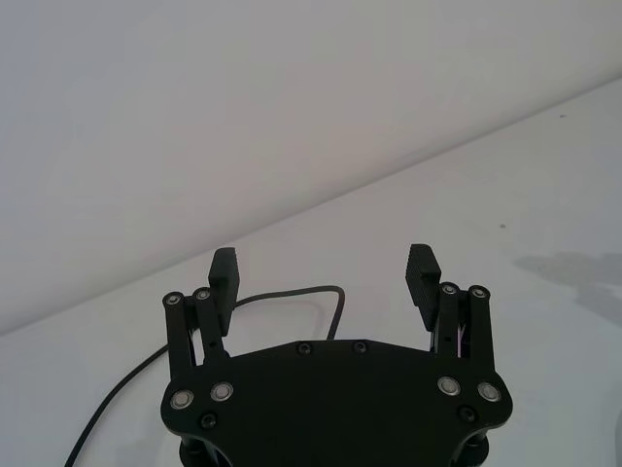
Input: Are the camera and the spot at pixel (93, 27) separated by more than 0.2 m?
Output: Yep.
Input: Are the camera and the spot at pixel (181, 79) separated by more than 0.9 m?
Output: Nope.
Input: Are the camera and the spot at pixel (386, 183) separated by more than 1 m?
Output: Nope.
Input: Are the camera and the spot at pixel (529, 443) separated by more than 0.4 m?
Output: Nope.
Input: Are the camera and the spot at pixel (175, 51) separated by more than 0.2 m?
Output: Yep.
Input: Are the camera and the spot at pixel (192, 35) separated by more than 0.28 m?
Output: Yep.
